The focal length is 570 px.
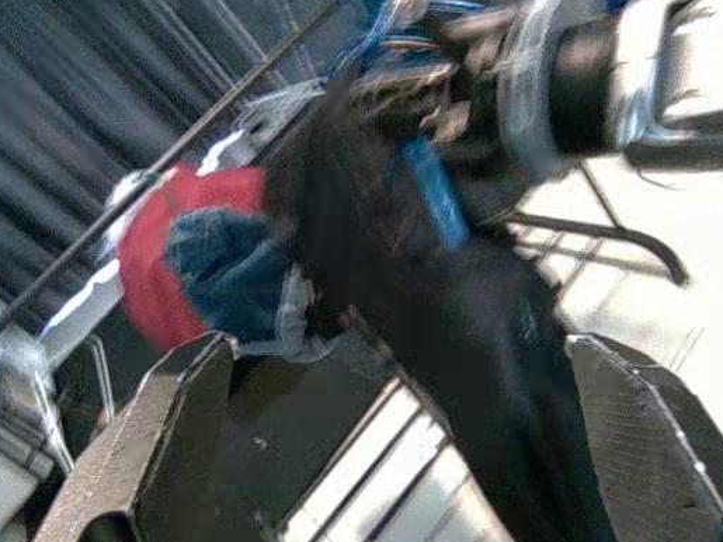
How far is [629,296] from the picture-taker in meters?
1.16

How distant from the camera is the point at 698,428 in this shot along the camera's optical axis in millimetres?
76

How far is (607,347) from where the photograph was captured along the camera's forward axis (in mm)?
100

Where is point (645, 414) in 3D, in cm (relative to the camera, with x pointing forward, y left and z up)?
(8.3, -4.2, -2.1)

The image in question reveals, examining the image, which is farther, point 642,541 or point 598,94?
point 598,94

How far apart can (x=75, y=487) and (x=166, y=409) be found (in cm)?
1.5

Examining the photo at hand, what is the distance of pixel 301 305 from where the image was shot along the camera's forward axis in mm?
809

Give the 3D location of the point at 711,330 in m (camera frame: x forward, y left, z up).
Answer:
(1.014, -0.622, -0.106)

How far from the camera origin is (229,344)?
4.31 inches

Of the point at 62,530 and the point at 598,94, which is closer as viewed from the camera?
the point at 62,530

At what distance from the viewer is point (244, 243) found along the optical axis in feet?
2.62

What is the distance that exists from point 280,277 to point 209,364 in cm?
71.0

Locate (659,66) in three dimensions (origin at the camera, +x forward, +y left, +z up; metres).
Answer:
(0.202, -0.105, 0.072)

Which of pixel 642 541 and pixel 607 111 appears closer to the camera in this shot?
pixel 642 541

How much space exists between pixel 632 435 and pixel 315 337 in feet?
2.54

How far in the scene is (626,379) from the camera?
90mm

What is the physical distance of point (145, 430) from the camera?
0.07m

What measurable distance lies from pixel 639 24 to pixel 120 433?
0.702ft

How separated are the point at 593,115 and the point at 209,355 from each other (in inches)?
7.13

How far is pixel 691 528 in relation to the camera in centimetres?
7.0
